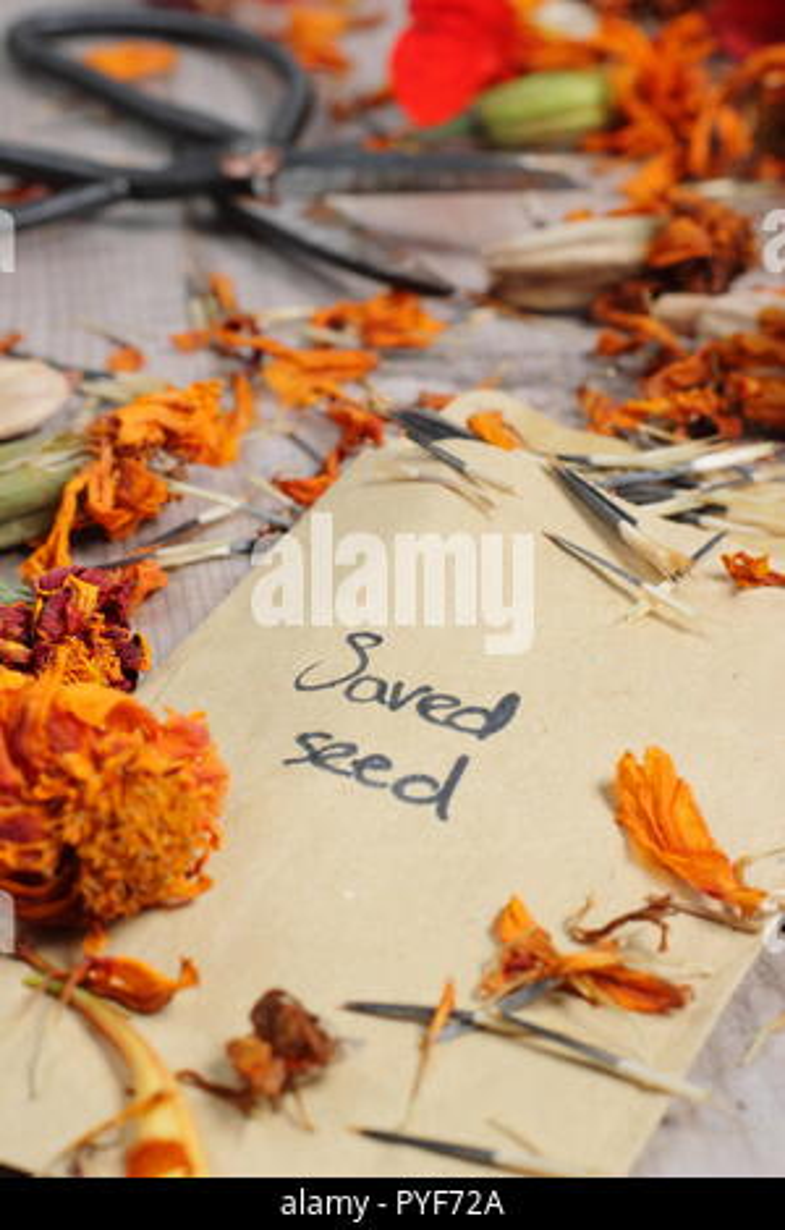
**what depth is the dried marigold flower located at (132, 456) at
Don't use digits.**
Twenty centimetres

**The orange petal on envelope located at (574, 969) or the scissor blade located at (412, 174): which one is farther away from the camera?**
The scissor blade

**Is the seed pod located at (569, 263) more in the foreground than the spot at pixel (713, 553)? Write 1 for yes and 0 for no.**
0

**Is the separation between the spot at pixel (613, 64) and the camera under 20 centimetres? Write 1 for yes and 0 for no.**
0

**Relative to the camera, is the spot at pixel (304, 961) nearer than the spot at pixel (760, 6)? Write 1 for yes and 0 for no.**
1

